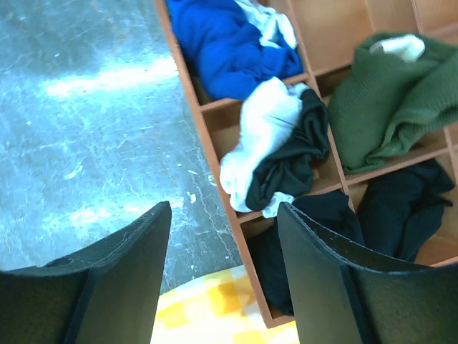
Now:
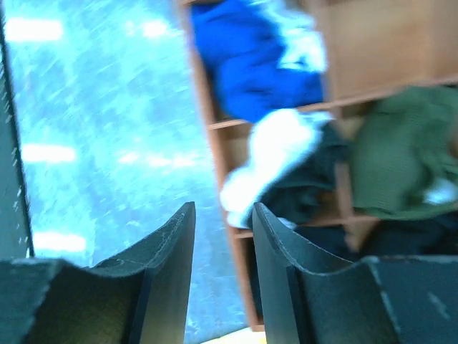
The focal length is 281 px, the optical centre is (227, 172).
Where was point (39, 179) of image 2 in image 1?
out of view
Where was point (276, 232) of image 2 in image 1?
on the gripper
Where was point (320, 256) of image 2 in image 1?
on the gripper
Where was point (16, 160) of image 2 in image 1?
out of view
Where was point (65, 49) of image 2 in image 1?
out of view
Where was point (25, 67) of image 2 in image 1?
out of view
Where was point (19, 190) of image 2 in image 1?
out of view
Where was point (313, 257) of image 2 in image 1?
on the gripper
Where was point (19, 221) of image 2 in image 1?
out of view
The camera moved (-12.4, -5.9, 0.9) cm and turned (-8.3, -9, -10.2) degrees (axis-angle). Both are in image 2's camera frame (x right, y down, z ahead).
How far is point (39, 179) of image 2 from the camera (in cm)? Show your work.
Same point in image 1: out of view, so can't triangulate
Depth by eye ≈ 28.9 cm
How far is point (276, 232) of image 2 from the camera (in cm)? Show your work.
Same point in image 1: it moves with the camera, so can't triangulate
Depth by eye ≈ 10.3 cm
